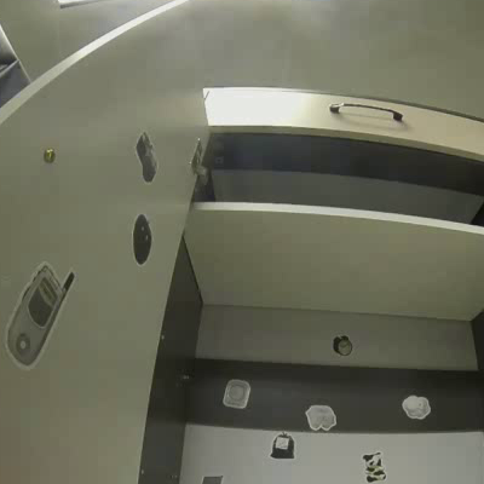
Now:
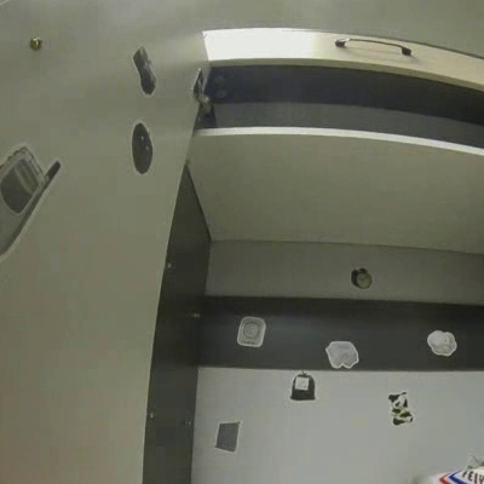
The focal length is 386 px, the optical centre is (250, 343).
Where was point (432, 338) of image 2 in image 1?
[407, 402]
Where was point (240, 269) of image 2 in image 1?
[228, 333]
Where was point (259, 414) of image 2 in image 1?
[241, 470]
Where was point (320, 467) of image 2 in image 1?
out of view
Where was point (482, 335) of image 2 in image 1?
[456, 398]
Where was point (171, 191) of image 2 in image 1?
[167, 272]
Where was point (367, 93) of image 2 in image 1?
[357, 165]
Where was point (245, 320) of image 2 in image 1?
[231, 382]
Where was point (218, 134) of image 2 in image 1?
[214, 209]
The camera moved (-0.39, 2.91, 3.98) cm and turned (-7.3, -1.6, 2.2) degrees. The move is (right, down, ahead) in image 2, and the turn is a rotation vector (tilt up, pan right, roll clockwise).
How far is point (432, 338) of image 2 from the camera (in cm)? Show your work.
Match in image 1: (407, 402)
Lens distortion: too large to triangulate
Depth by eye ≈ 52.9 cm
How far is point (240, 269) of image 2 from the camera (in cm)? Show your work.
Match in image 1: (228, 333)
Lens distortion: too large to triangulate
Depth by eye ≈ 58.3 cm
